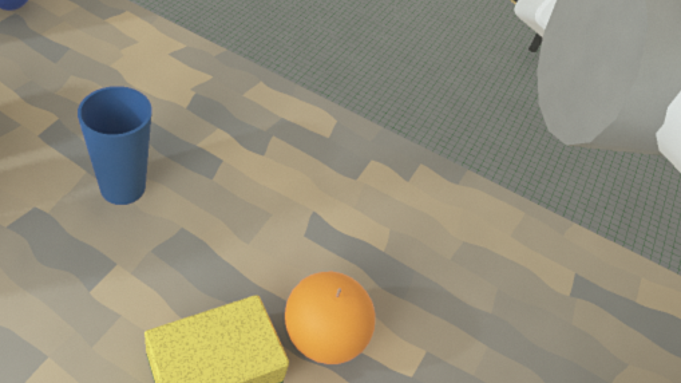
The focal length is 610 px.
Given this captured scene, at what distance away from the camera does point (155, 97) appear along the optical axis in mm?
705

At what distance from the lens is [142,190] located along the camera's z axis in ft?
1.985

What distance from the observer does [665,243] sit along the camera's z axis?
5.576 feet

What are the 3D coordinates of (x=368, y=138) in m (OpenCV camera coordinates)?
(0.031, -0.062, 0.728)

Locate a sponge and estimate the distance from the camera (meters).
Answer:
(214, 359), 0.481 meters

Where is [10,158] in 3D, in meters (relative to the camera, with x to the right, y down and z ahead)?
(-0.350, -0.033, 0.606)

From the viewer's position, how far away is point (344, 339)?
49.9cm

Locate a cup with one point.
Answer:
(118, 151)

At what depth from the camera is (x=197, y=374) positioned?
18.55 inches

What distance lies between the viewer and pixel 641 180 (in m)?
1.834

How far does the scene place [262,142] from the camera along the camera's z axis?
692 millimetres

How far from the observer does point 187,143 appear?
0.668 m
